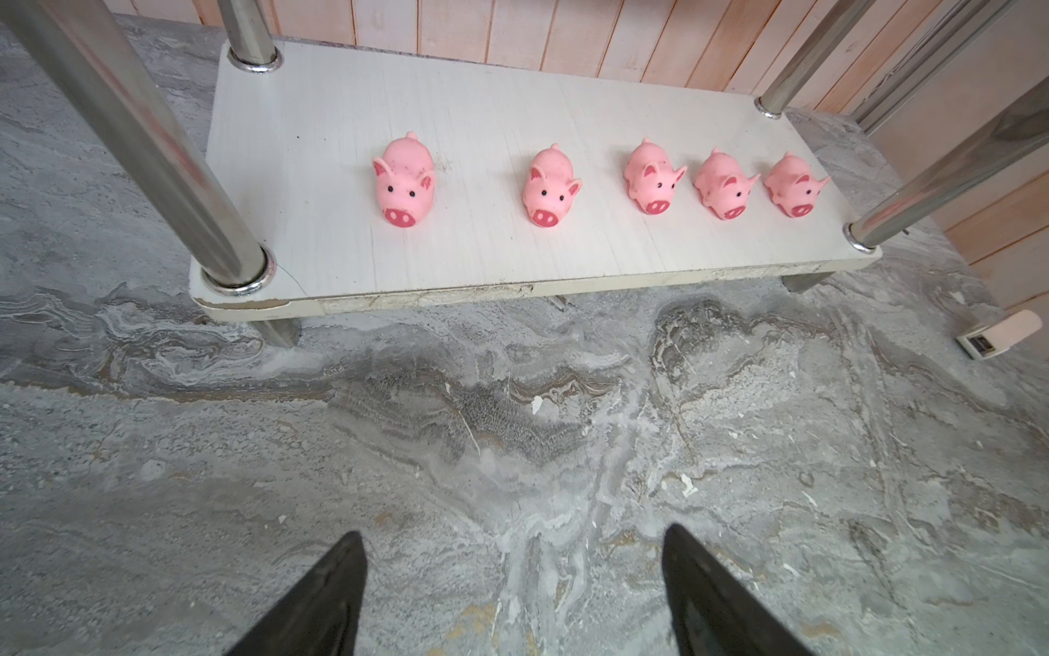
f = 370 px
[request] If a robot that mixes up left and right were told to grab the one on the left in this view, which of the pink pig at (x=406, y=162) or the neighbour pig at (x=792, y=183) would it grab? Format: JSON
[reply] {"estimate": "the neighbour pig"}
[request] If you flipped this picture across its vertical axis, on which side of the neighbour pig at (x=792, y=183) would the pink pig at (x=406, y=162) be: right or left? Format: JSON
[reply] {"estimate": "right"}
